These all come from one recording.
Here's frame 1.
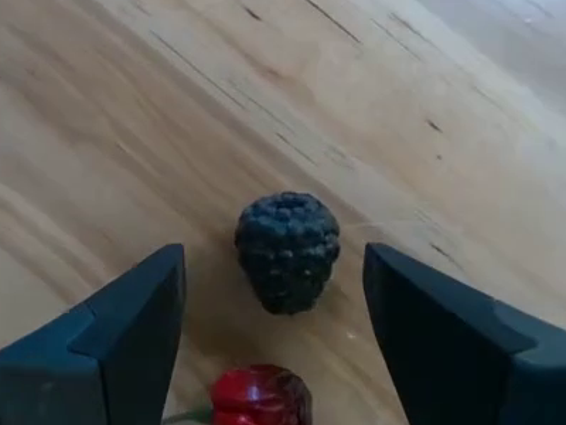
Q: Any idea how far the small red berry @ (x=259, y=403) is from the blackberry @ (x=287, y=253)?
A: Roughly 3 centimeters
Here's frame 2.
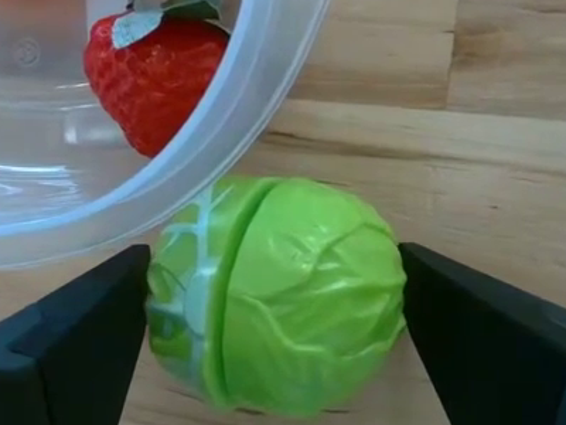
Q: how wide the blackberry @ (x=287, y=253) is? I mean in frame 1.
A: Roughly 2 centimeters
